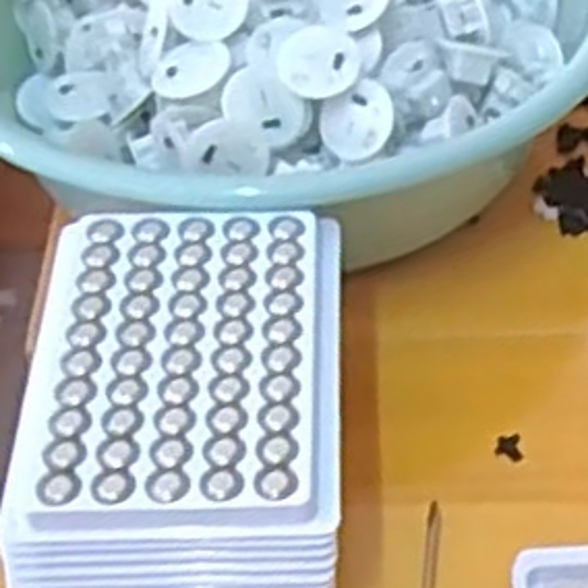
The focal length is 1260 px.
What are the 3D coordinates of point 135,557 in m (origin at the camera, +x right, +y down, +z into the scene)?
(-0.045, 0.076, 0.370)

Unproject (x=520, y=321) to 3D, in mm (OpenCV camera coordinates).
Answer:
(93, 11, 510)

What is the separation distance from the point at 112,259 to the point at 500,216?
0.197 metres

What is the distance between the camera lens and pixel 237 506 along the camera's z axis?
0.360 meters

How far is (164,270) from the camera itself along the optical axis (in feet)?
1.373

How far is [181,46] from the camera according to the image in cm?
49.7

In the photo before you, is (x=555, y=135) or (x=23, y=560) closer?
(x=23, y=560)

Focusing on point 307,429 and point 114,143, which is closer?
point 307,429

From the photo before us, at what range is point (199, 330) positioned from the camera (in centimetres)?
40.2

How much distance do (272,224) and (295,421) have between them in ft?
0.264

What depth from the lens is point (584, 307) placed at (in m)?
0.513

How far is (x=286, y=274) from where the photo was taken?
0.415 m

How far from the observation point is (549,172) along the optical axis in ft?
1.843

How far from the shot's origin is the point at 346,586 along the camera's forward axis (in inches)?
16.99

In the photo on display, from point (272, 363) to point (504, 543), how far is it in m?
0.119

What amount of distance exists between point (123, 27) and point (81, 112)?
0.128 ft

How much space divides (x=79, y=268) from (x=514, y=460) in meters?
0.174

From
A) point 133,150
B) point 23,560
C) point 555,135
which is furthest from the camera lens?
point 555,135

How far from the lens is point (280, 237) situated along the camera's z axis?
0.426m

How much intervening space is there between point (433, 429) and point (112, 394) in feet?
0.458

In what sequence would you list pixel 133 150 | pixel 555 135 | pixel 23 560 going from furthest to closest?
pixel 555 135 > pixel 133 150 > pixel 23 560

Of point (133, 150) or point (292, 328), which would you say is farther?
point (133, 150)

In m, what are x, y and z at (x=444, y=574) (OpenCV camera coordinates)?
(0.052, 0.098, 0.438)
